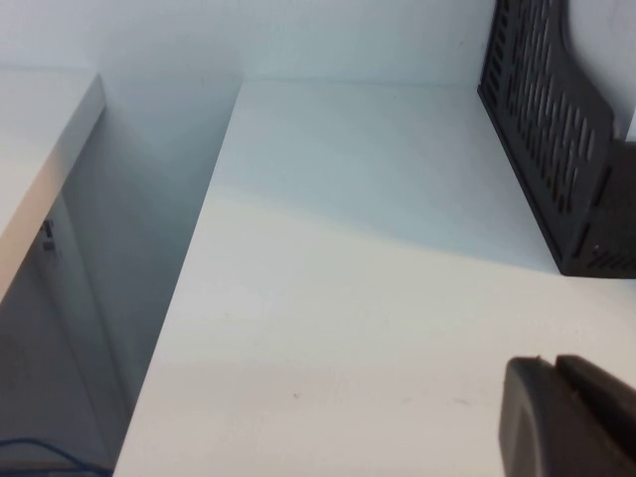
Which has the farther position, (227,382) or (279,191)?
(279,191)

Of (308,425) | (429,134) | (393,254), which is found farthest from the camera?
(429,134)

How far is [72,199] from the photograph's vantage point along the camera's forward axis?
0.655 m

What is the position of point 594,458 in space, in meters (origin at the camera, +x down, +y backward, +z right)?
(0.027, -0.076, 0.035)

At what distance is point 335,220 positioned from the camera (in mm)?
416

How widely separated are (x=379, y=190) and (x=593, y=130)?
150 millimetres

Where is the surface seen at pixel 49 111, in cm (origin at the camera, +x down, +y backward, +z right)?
(-11.4, -51.1, -22.4)

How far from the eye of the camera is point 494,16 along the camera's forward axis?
1.742ft

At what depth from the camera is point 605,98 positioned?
356 mm

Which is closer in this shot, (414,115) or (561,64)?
(561,64)

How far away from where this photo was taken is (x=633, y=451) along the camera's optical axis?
0.081m

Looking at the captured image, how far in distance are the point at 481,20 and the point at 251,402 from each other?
16.29 inches

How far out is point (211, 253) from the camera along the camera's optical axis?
38.2 centimetres

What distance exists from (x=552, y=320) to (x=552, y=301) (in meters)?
0.016

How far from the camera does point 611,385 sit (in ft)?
0.317

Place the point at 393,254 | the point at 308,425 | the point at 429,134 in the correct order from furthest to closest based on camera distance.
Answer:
the point at 429,134 > the point at 393,254 > the point at 308,425

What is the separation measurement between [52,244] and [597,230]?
1.607 ft

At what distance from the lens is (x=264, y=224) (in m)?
0.408

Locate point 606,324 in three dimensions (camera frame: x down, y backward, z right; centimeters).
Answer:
(4.5, -34.9, 16.9)

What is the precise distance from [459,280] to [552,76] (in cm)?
16.4

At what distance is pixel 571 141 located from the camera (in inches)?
15.15

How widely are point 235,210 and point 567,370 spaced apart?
335 mm

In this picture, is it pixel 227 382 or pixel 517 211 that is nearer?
pixel 227 382
